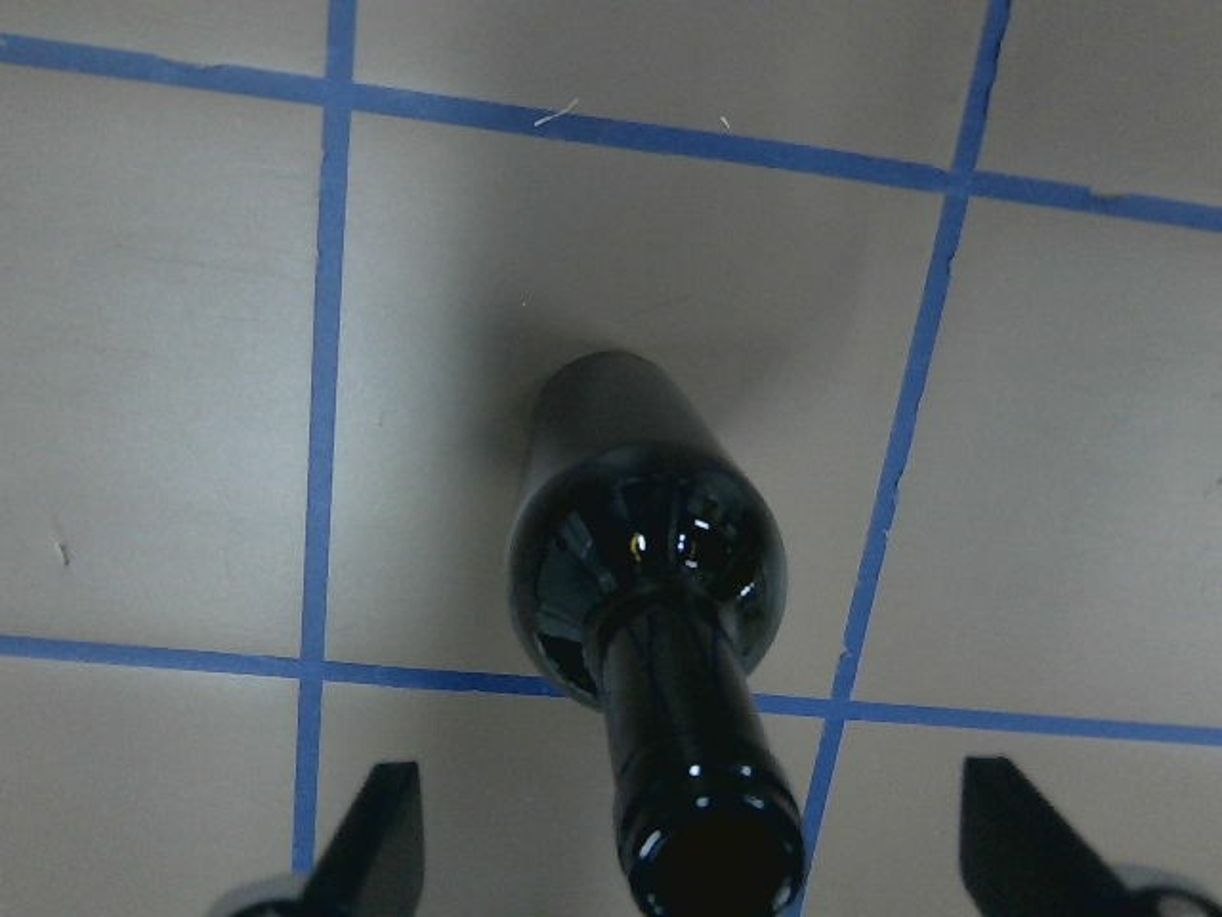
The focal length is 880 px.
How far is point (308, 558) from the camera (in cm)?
37.5
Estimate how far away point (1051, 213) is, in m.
0.35
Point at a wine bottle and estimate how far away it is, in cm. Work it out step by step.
Position in the image: (646, 558)
Opposite edges: (524, 645), (776, 628)
Size in pixels = sqrt((776 - 524)^2 + (645 - 628)^2) = 253 px
True size ≈ 6.3 cm
Depth = focal length * true size / size in pixels = 880 * 6.3 / 253 = 21.9 cm
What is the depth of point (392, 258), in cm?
34.2
